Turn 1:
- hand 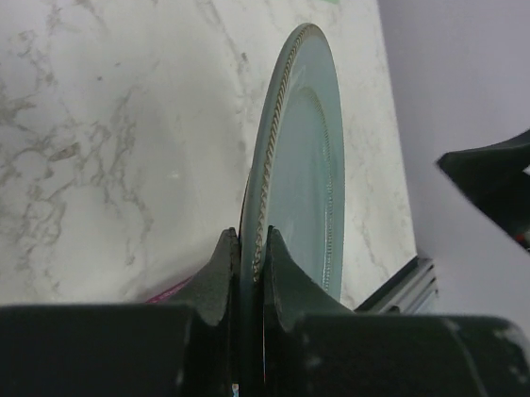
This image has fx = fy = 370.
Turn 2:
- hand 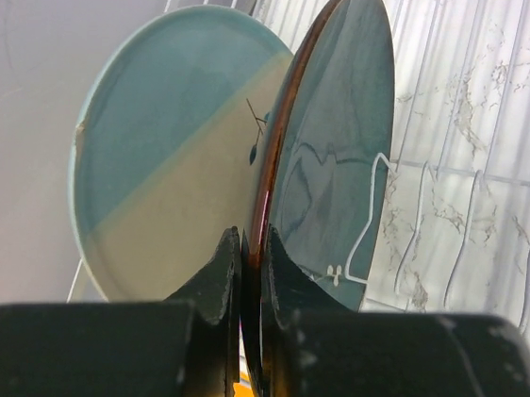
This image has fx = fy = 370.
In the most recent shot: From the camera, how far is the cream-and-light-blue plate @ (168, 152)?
From where the picture was taken, the cream-and-light-blue plate @ (168, 152) is about 0.206 m away.

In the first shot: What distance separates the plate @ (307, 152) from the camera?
Measured from the camera, the plate @ (307, 152) is 0.215 m away.

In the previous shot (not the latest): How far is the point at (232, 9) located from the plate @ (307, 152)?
In the real scene, the point at (232, 9) and the plate @ (307, 152) are separated by 0.292 m, point to point.

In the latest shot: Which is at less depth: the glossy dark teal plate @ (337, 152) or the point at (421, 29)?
Measured from the camera, the closer of the glossy dark teal plate @ (337, 152) and the point at (421, 29) is the glossy dark teal plate @ (337, 152).

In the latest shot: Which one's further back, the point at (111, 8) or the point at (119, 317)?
Of the point at (111, 8) and the point at (119, 317), the one with the larger depth is the point at (111, 8).

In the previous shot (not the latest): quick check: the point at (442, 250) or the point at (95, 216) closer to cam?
For the point at (442, 250) versus the point at (95, 216), closer to the camera is the point at (95, 216).

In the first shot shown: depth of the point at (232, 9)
The point at (232, 9) sits 0.424 m from the camera.

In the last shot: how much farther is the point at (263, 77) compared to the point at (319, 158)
The distance from the camera to the point at (263, 77) exceeds that to the point at (319, 158) by 0.061 m.

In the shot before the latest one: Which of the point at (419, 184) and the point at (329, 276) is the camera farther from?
Of the pair the point at (419, 184) and the point at (329, 276), the one farther out is the point at (419, 184).

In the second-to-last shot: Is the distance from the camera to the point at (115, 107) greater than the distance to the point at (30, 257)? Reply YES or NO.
YES

